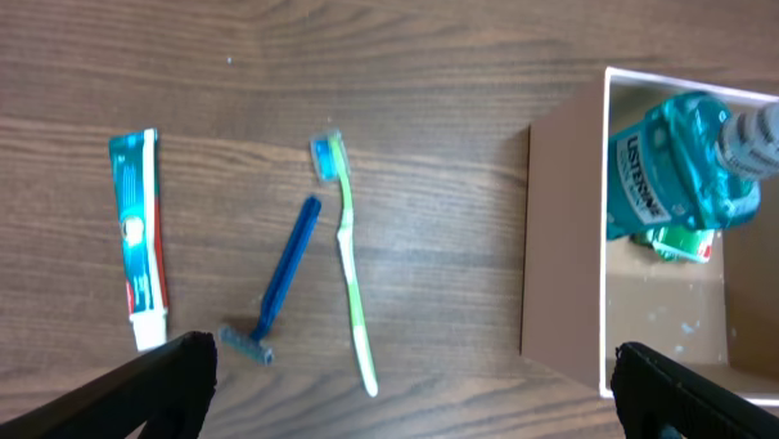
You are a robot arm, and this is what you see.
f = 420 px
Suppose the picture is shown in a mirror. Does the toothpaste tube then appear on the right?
Yes
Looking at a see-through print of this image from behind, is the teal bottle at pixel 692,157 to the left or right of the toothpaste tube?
Left
